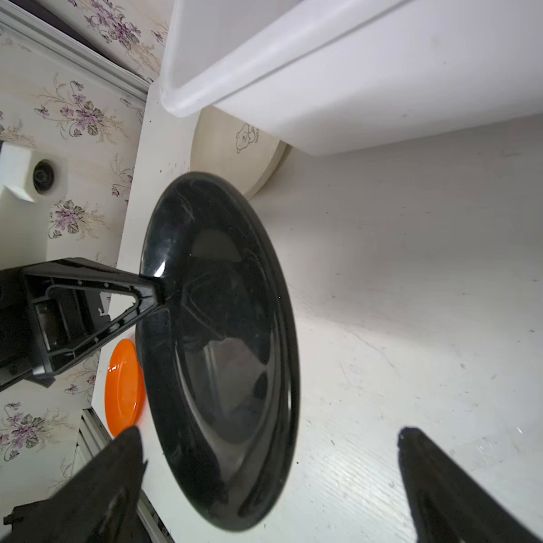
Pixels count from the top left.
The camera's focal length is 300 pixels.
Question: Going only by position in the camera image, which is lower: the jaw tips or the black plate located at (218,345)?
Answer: the jaw tips

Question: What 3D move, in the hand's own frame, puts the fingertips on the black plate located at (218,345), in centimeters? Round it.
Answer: left by 2 cm; down by 2 cm; forward by 7 cm

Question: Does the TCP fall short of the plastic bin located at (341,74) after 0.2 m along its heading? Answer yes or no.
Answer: no

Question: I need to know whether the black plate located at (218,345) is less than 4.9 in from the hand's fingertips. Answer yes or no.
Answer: yes

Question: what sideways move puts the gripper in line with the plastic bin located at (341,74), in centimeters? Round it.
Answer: right by 4 cm

